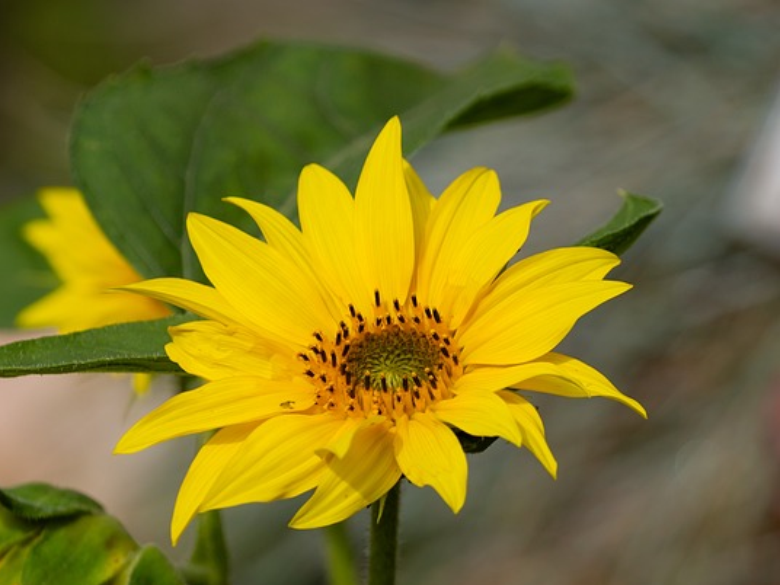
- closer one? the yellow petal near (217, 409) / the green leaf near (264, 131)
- the yellow petal
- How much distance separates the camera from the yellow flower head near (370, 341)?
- 38.9 cm
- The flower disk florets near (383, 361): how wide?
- 3.0 cm
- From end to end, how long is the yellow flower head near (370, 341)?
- 10.3 cm
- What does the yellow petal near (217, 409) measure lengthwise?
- 3.8 cm
